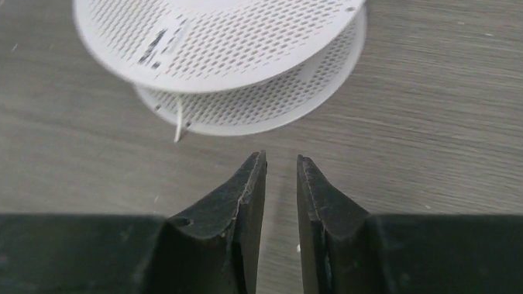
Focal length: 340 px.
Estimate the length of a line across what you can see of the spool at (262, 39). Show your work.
Physical size ≈ 19.5 cm
Endpoints: (81, 39), (364, 39)
Size in pixels = 364 - 81 = 283 px
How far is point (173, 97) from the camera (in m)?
0.257
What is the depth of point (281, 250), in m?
0.204
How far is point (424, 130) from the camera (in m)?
0.225
